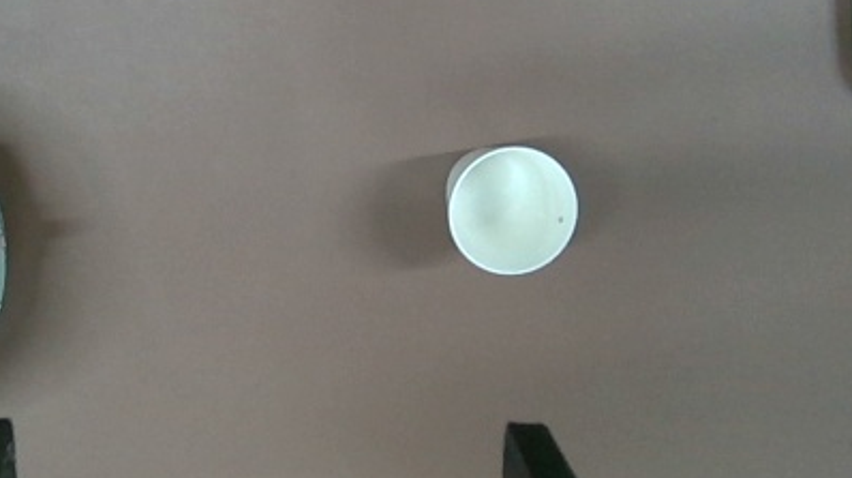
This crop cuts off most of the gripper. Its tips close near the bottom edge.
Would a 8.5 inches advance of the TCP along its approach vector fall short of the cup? Yep.
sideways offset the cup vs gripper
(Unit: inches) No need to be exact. 5 inches to the right.
